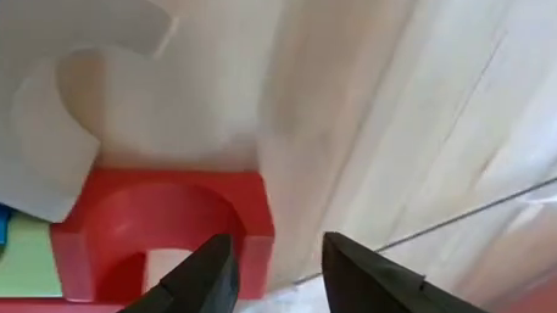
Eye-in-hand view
- measured depth of pixel (67, 228) (cm): 10
- range to the pale arch seen at (48, 95) (cm): 10
- pixel (351, 20) range from camera (cm): 11
- depth to the red arch seen at (157, 229) (cm): 13
